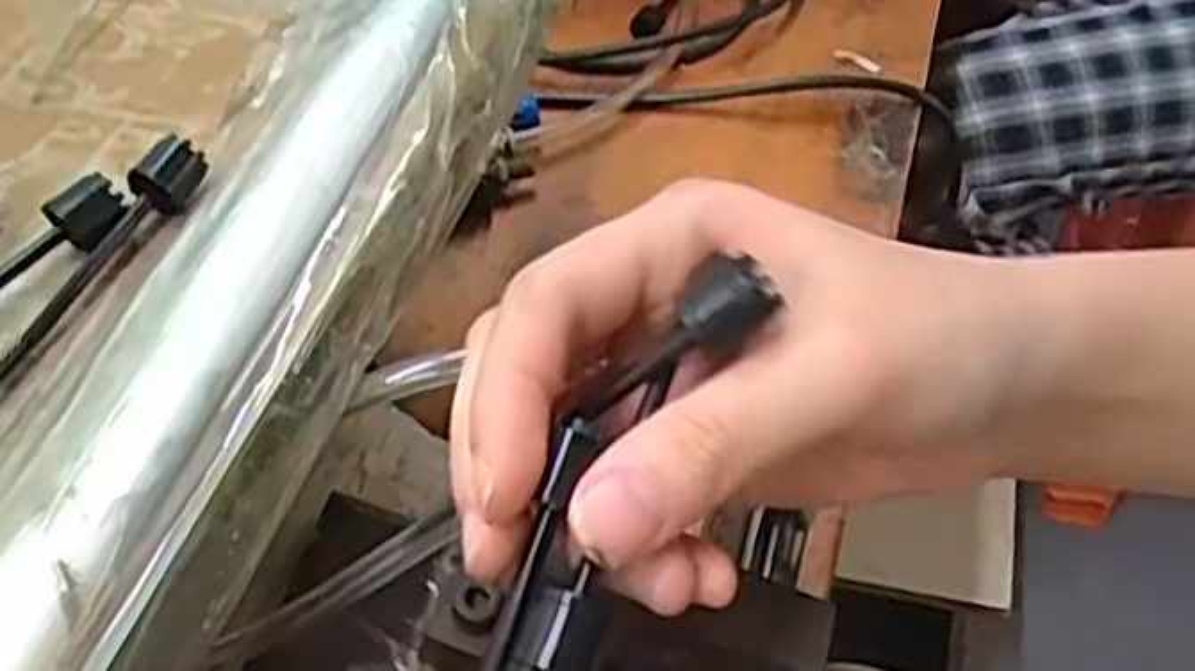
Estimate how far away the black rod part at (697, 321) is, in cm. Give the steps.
Edges: (591, 417), (751, 257)
True size ≈ 4.2 cm
Size in pixels = sqrt((751 - 591)^2 + (417 - 257)^2) = 226 px
Focal length ≈ 1200 px
Distance from the camera = focal length * true size / size in pixels = 1200 * 4.2 / 226 = 22.3 cm
